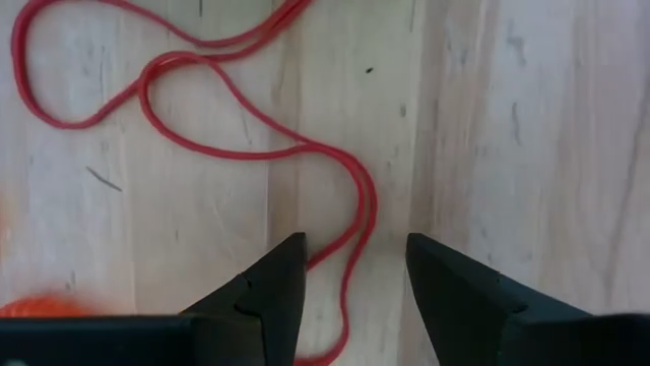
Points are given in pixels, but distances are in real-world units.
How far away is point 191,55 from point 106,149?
42mm

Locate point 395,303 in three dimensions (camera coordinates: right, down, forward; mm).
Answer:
(23, 40, 112)

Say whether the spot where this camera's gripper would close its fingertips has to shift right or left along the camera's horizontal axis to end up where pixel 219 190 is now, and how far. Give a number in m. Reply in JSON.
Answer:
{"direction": "left", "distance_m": 0.046}

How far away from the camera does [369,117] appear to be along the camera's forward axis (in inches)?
4.09

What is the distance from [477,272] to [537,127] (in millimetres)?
58

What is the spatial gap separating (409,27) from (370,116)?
29 millimetres

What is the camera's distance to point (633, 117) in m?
0.103

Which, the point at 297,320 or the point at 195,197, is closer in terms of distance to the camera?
the point at 297,320

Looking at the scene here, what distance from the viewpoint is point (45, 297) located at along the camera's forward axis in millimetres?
114

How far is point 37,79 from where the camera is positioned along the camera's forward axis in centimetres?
10.4

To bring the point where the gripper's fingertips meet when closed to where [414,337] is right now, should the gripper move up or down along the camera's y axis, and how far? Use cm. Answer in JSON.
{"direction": "down", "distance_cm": 3.3}

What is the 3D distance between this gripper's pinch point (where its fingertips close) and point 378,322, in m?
0.029

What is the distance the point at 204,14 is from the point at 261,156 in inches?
1.83

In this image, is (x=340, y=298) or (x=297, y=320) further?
(x=340, y=298)

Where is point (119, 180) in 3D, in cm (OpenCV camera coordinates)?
(-6.9, -0.2, 10.8)

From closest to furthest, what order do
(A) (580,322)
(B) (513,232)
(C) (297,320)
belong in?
1. (A) (580,322)
2. (C) (297,320)
3. (B) (513,232)

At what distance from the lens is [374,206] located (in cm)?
10.8

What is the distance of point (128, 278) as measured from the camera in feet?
0.369

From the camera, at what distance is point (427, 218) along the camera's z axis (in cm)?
10.8

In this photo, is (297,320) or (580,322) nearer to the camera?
(580,322)

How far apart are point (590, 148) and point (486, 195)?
3.6cm

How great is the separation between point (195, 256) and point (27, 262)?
59 mm

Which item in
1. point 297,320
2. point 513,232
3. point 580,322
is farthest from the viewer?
point 513,232

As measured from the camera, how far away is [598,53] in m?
0.100

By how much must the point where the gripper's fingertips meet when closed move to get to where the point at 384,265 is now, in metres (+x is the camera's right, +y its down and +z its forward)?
(0.009, 0.007, 0.001)

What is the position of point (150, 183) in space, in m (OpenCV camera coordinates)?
(-0.058, -0.001, 0.108)

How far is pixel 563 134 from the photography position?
0.340 ft
